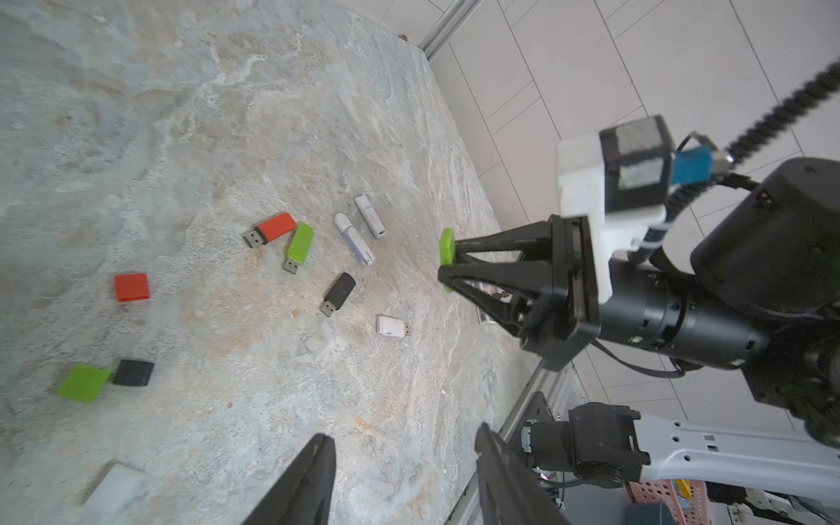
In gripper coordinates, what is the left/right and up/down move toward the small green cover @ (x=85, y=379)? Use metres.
left: 0.186; down: 0.038
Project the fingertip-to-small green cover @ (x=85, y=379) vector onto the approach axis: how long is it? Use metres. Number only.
0.063
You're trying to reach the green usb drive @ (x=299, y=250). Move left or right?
left
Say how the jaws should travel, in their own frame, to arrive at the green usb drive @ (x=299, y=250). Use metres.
left: 0.108; down: 0.023; forward: 0.208
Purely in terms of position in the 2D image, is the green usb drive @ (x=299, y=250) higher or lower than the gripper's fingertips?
higher
